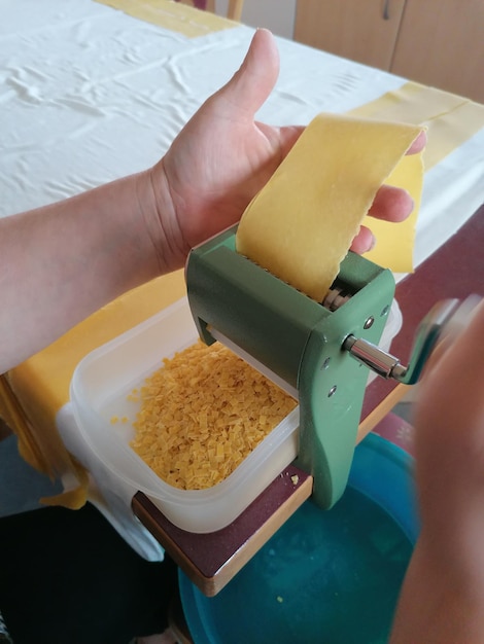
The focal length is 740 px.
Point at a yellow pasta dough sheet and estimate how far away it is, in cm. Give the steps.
Location: (332, 201)
Endpoints: (264, 266), (412, 124)
Size in pixels = √((412 - 264)² + (266 - 124)²) = 205 px
Real size ≈ 12.0 cm
Depth = focal length · real size / size in pixels = 740 · 12.0 / 205 = 43.3 cm
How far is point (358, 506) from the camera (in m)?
0.61
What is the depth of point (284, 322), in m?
0.40
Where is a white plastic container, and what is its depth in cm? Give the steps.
Location: (113, 440)
Endpoints: (82, 360), (265, 487)
Size in pixels = √((265 - 82)² + (487 - 360)²) = 223 px
Real size ≈ 14.0 cm
Depth = focal length · real size / size in pixels = 740 · 14.0 / 223 = 46.5 cm
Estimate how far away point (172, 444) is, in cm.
46.7
